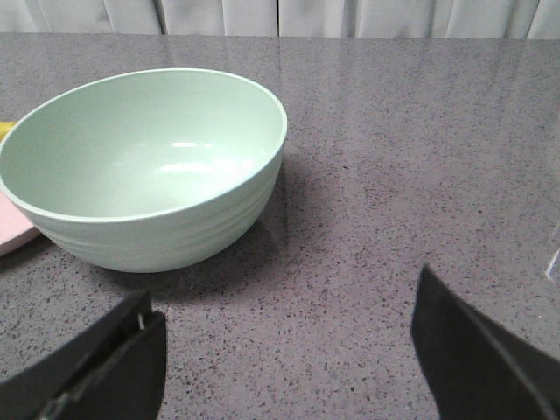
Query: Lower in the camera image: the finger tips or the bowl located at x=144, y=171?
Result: The finger tips are lower in the camera image.
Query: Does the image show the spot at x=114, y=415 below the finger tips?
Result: Yes.
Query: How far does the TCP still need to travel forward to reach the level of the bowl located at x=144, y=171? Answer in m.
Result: About 0.277 m along the axis.
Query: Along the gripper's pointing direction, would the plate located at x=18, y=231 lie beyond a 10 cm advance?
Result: yes
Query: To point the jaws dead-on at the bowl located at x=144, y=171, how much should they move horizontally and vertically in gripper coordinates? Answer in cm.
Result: It's 12.5 cm left and 4.2 cm down.
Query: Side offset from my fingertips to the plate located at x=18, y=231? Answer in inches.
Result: 7.8 in left, approximately.
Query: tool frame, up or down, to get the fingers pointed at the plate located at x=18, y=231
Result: Shift down.
